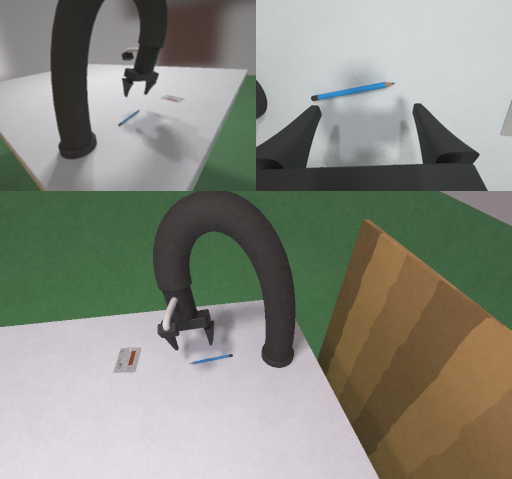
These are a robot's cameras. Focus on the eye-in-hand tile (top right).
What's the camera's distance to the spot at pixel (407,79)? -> About 17.6 centimeters.
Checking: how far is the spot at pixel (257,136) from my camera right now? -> About 26.1 centimeters.
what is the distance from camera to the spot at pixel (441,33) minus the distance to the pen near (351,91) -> About -3.5 centimeters.
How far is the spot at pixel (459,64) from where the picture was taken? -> About 16.0 centimeters.
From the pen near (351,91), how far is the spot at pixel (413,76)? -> About 7.9 centimeters.
